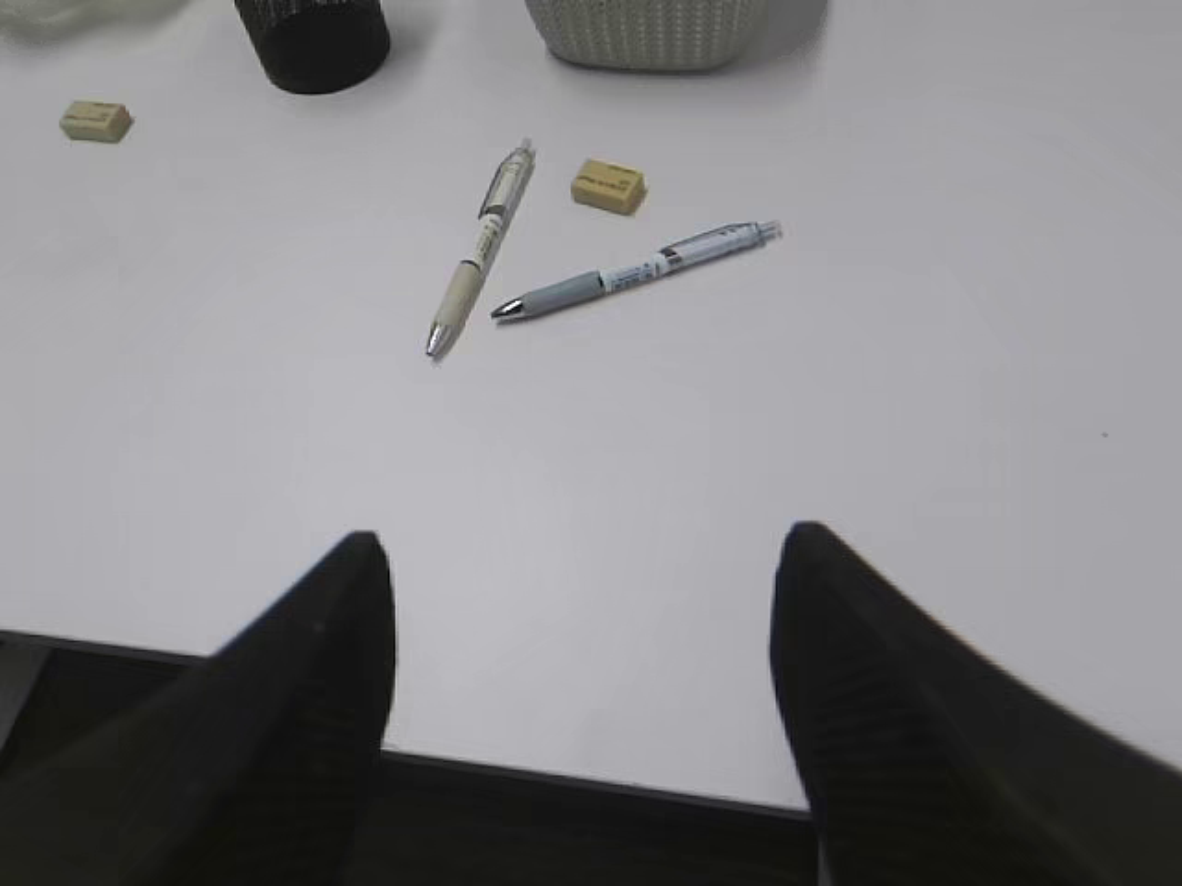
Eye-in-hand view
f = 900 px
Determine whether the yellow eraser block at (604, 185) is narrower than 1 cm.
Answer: Nope.
